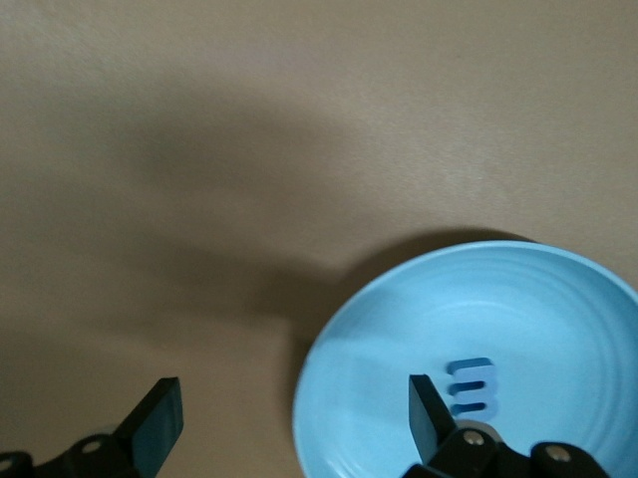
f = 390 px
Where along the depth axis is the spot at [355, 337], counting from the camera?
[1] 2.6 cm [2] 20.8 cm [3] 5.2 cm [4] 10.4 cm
2
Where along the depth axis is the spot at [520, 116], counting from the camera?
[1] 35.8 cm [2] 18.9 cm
2
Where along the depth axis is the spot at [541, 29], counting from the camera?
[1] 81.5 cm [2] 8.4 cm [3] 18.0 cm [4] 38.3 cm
3
